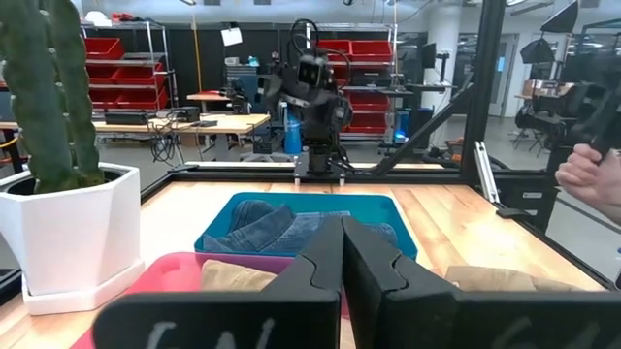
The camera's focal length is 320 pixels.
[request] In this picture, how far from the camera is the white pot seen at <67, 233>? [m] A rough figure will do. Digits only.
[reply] 0.33
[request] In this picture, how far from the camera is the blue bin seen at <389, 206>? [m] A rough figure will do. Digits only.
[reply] 0.50
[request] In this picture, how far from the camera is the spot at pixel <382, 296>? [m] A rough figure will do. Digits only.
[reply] 0.06
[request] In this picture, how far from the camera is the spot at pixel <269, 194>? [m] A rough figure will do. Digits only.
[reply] 0.51
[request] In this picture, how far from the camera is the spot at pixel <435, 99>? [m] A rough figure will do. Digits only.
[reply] 3.44
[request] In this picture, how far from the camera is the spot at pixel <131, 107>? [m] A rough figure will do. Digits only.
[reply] 3.43
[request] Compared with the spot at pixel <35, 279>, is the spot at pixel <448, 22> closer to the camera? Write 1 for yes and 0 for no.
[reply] 0
